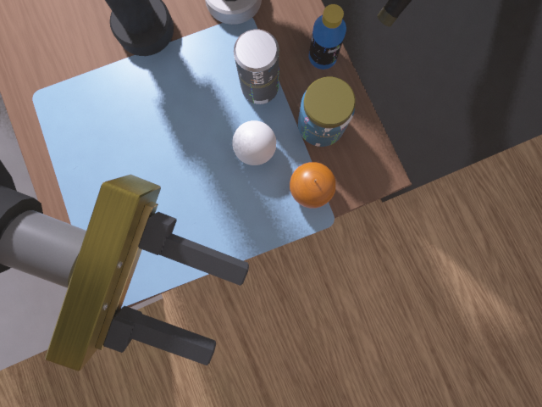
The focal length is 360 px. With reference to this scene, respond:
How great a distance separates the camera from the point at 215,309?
1.490 m

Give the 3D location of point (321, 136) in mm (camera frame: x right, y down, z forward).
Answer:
(78, -105, 553)

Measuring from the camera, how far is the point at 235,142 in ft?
1.829

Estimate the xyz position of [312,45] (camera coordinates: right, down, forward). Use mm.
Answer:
(69, -260, 586)

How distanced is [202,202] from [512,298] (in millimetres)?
1477

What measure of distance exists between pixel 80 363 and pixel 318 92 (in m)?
0.433

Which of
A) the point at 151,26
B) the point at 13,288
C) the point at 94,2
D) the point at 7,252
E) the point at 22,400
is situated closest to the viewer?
the point at 7,252

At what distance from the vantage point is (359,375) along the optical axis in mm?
1450

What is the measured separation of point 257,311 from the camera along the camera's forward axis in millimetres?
1487

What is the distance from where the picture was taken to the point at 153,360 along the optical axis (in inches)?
57.79

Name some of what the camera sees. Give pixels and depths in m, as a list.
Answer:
- bottle (327,37): 0.547 m
- can (257,65): 0.505 m
- ball (254,142): 0.544 m
- jar (326,111): 0.515 m

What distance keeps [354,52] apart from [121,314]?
3.808ft

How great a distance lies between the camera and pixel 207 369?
1461 millimetres

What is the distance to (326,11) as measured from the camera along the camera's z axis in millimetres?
523

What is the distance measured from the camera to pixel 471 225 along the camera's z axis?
1.519 m

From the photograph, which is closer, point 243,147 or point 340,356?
point 243,147

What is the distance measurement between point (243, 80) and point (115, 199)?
0.372 meters

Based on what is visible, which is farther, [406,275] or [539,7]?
[406,275]
